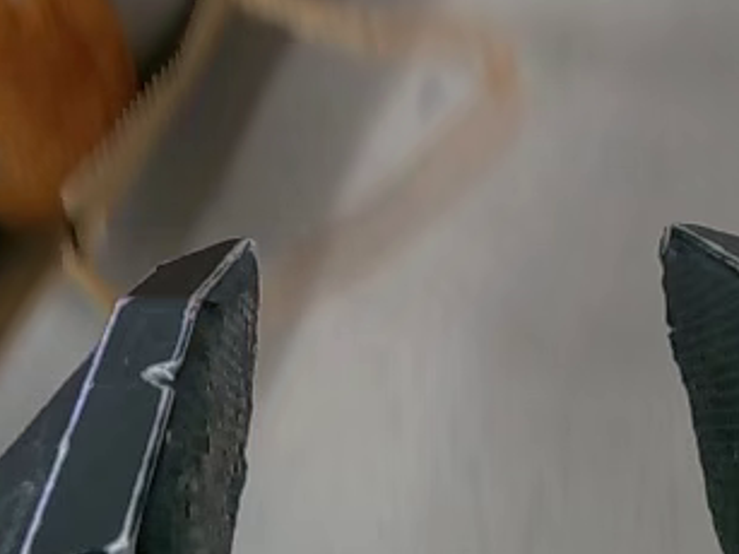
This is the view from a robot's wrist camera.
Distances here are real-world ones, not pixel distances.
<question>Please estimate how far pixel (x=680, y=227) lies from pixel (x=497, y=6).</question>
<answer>About 113 millimeters.</answer>
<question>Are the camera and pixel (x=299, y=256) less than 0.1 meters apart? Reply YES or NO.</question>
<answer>NO.</answer>
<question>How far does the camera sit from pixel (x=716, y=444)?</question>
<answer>The depth is 91 millimeters.</answer>
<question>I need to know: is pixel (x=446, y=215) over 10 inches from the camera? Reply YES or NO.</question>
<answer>NO.</answer>
